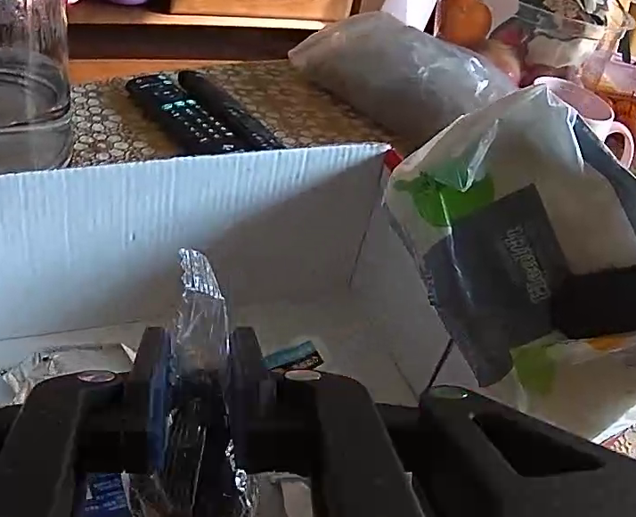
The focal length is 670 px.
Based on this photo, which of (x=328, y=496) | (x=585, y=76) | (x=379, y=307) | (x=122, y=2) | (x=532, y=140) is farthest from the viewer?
(x=122, y=2)

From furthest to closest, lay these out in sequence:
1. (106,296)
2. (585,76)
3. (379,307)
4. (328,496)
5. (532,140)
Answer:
(585,76) > (379,307) > (106,296) > (532,140) > (328,496)

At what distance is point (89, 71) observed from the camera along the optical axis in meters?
1.589

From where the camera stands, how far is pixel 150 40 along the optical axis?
5.522 ft

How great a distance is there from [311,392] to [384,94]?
54.9 cm

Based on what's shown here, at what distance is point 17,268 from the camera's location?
0.321m

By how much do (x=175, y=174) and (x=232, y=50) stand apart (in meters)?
1.498

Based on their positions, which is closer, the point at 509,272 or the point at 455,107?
the point at 509,272

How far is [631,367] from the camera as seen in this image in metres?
0.177

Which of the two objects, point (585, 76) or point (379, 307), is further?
point (585, 76)

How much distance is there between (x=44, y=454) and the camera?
7.4cm

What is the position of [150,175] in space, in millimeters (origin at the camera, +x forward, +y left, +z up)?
(323, 83, 41)

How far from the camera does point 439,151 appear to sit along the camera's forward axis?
0.635 ft

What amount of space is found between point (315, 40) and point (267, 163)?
1.208 feet

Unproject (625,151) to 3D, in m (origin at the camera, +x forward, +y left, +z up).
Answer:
(0.588, -0.299, 0.092)

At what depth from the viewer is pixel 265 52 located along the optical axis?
69.05 inches

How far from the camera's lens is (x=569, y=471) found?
8.2 centimetres

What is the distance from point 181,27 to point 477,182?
65.48 inches

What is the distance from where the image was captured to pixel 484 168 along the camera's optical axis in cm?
19.2

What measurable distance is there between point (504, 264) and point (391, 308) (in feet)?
0.680

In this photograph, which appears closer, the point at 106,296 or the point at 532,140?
the point at 532,140

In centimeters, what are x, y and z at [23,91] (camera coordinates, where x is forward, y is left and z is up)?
(38.3, 18.4, 10.4)

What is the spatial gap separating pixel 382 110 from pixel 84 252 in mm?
370
